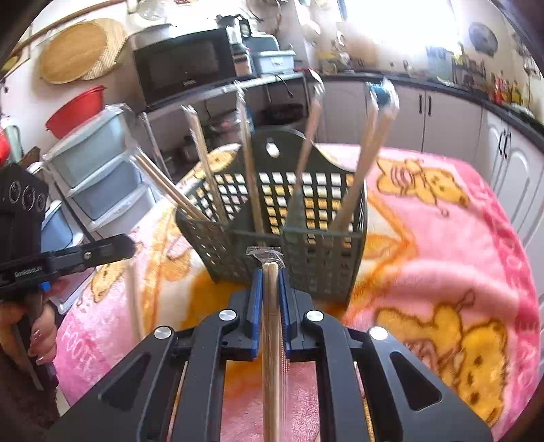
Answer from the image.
Question: how far away is the point at x=146, y=301 from the camera in this shot
[centimeters] A rough figure will do. Number only.
Answer: 25

Question: What depth would a depth sensor at the camera report for the point at x=364, y=66 in centimeters? A rough figure will do. Number only.
Answer: 127

Question: In this picture, how far from the camera is the point at x=277, y=102 in centimeters? A rough figure will do. Number only.
Answer: 151

Question: What depth does the camera see the point at x=154, y=304 at in centimeters? A rough figure will do. Number only.
Answer: 25

Question: i need the depth for the point at x=149, y=113
[centimeters] A rough figure will do. Number only.
Answer: 58

Question: Distance from the point at x=154, y=304 to the point at x=364, y=66 in centimeters? A rough figure will do. Number only.
Answer: 204

